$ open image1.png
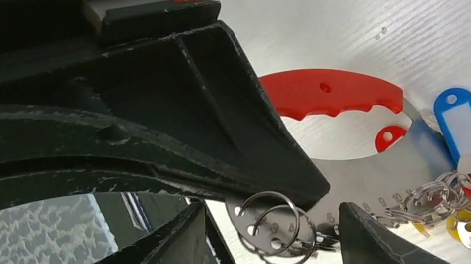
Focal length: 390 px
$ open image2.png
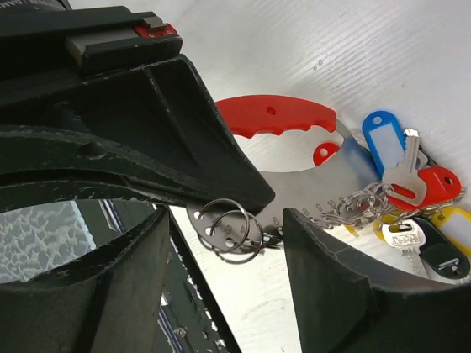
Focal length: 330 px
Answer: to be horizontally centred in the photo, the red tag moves left.
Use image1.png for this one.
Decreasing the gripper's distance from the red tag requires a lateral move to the right.
